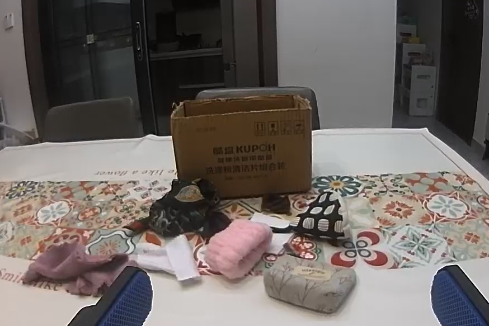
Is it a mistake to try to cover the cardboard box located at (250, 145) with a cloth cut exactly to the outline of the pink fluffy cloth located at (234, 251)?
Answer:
yes
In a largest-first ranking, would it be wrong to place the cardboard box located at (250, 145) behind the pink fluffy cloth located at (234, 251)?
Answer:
yes
